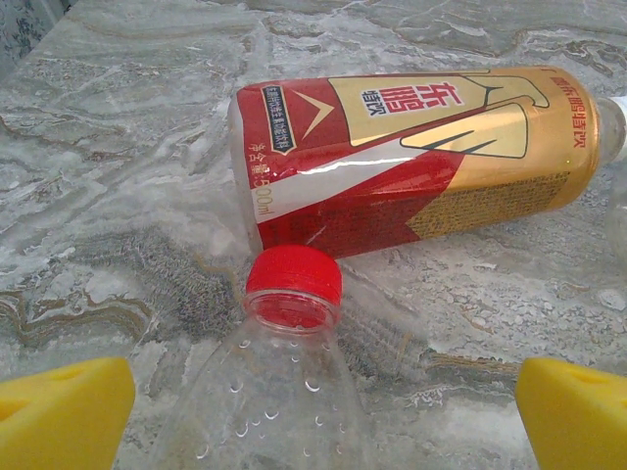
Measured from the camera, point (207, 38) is thirty centimetres away.
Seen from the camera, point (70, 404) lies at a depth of seven centimetres.
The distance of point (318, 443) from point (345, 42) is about twenty-seven centimetres.
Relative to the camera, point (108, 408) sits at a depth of eight centimetres.
